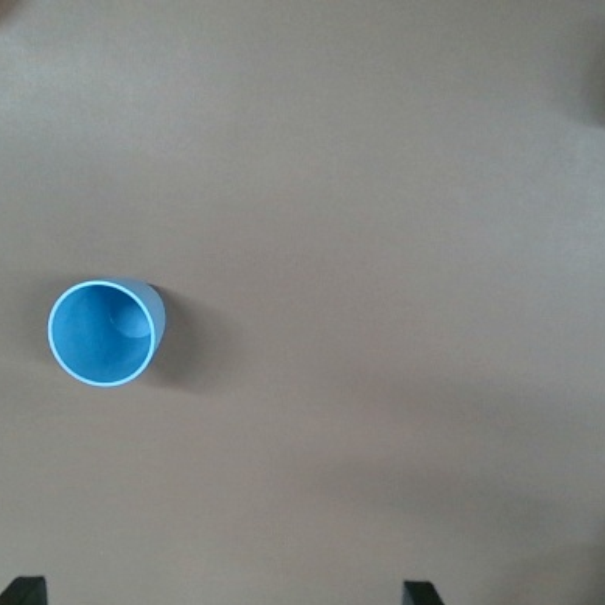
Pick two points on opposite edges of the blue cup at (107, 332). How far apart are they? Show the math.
Actual size ≈ 8.3 cm
Edges: (48, 332), (162, 332)
Size in pixels = 162 - 48 = 114 px
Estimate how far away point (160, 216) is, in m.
0.515
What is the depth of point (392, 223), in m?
0.513
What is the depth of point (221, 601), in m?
0.621
